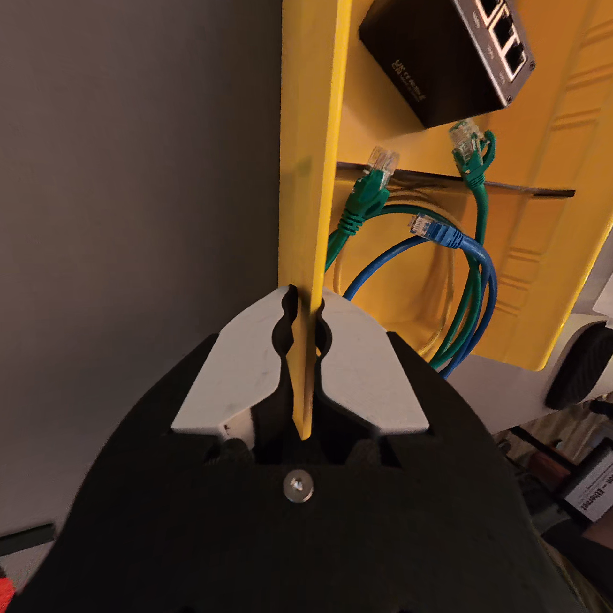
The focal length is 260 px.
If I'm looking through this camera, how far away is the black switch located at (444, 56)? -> 14.0 centimetres
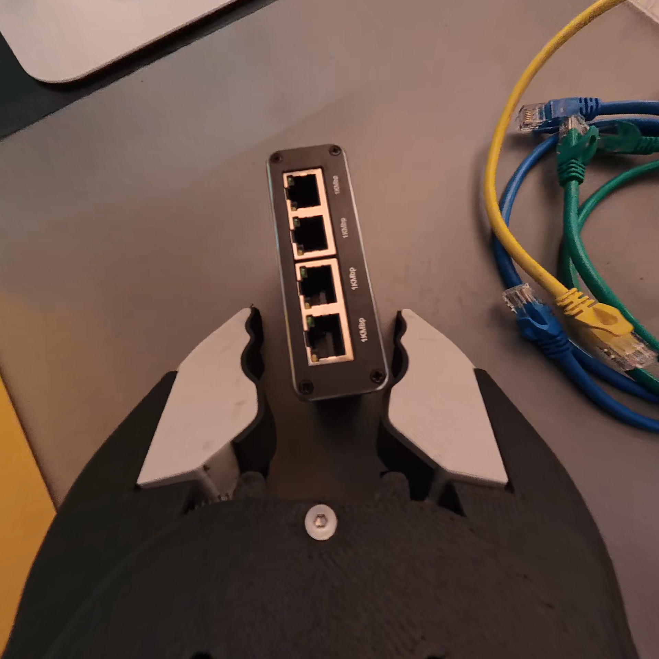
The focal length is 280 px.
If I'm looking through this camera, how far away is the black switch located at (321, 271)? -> 9.7 centimetres
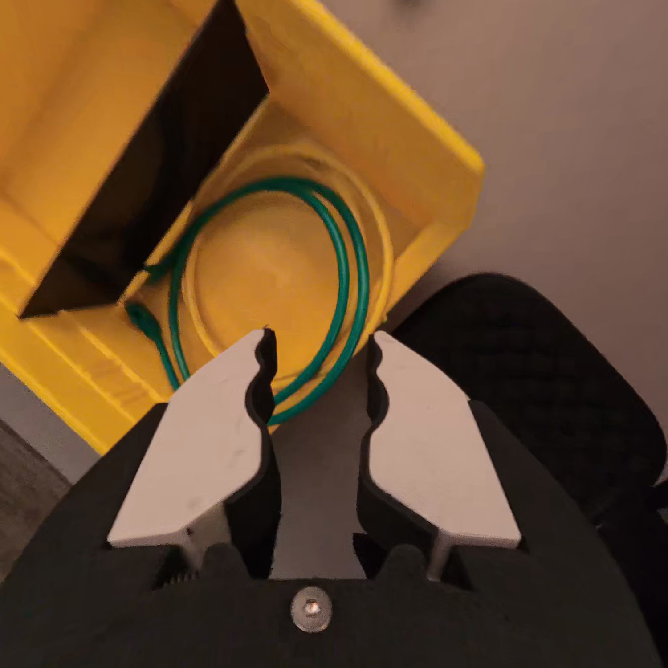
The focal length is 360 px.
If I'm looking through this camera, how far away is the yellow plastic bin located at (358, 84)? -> 15.3 centimetres
